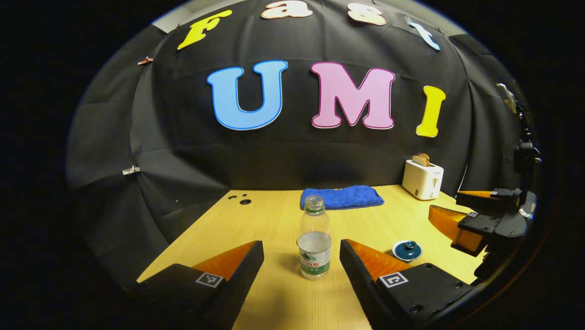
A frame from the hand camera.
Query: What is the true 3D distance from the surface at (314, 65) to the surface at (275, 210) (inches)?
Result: 25.7 inches
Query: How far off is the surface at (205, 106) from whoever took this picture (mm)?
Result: 565 millimeters
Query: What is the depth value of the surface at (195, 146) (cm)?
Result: 63.3 centimeters
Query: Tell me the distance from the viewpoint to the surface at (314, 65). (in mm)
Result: 497 millimeters
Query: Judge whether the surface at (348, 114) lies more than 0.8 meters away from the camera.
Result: no
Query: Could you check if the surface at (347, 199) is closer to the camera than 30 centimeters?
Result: no
